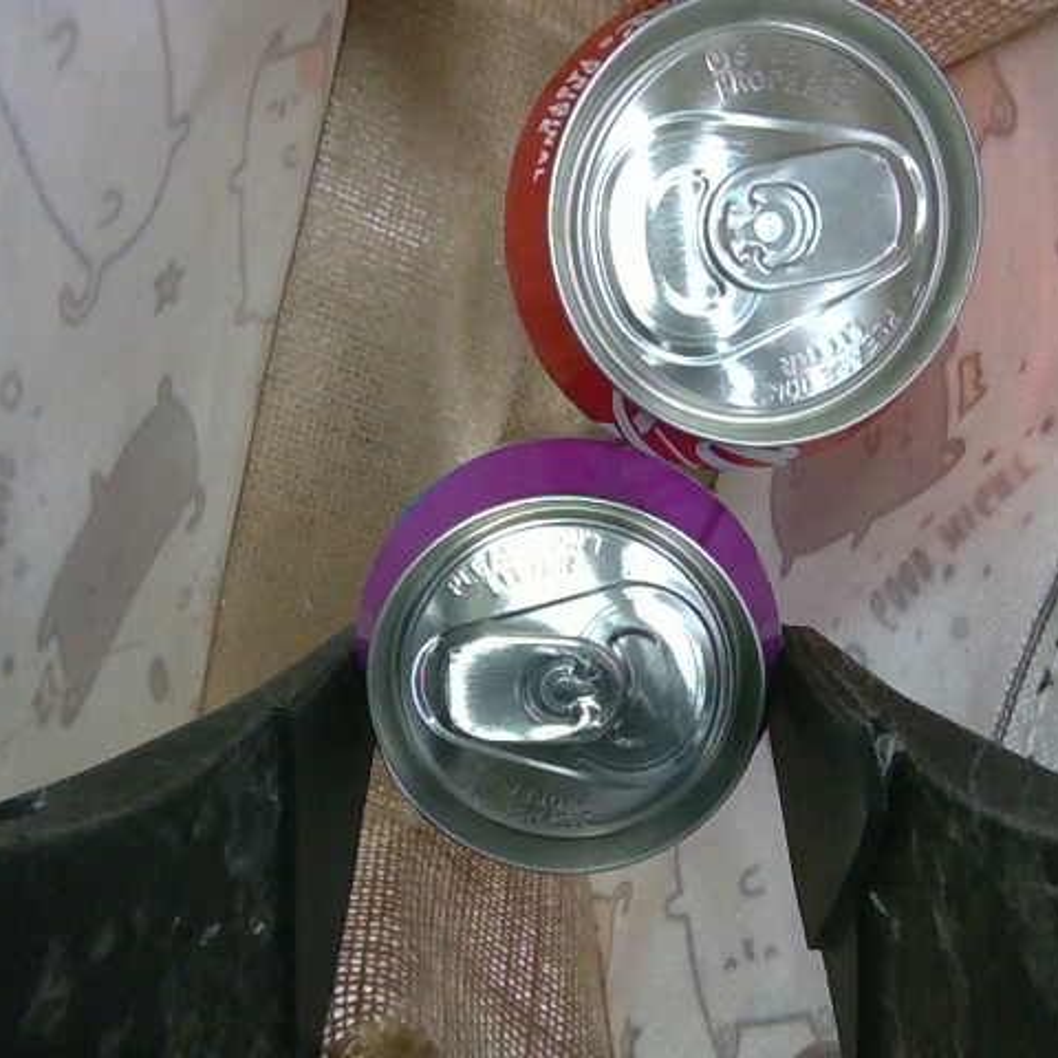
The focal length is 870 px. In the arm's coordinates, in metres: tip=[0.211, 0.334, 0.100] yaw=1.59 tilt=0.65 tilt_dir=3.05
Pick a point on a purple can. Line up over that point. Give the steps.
Purple can: pixel (571, 618)
Going straight down, the gripper lands at: (577, 639)
Offset right in the image ~ -0.003 m
Offset up in the image ~ 0.016 m
Image right, in the arm's axes = (cos(yaw), sin(yaw)) = (cos(1.59), sin(1.59)) = (-0.019, 1.000)
Image up, in the arm's axes = (-sin(yaw), cos(yaw)) = (-1.000, -0.019)
Move = offset right * image right + offset up * image up = -0.003 * (-0.019, 1.000) + 0.016 * (-1.000, -0.019) = (-0.016, -0.003) m
Target = tip + move = (0.211, 0.334) + (-0.016, -0.003) = (0.195, 0.331) m
Distance to move = sqrt((-0.016)**2 + (-0.003)**2) = 0.016 m
Lined up before the move (within 0.02 m)? 0.016 < 0.02, so yes
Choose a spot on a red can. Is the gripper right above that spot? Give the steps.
Red can: pixel (741, 199)
Going straight down, the gripper lands at: (577, 639)
Offset right in the image ~ 0.018 m
Offset up in the image ~ 0.067 m
Image right, in the arm's axes = (cos(yaw), sin(yaw)) = (cos(1.59), sin(1.59)) = (-0.019, 1.000)
Image up, in the arm's axes = (-sin(yaw), cos(yaw)) = (-1.000, -0.019)
Move = offset right * image right + offset up * image up = 0.018 * (-0.019, 1.000) + 0.067 * (-1.000, -0.019) = (-0.067, 0.017) m
Target = tip + move = (0.211, 0.334) + (-0.067, 0.017) = (0.144, 0.351) m
Distance to move = sqrt((-0.067)**2 + 0.017**2) = 0.069 m
Lined up (within 0.02 m)? 0.069 >= 0.02, so no
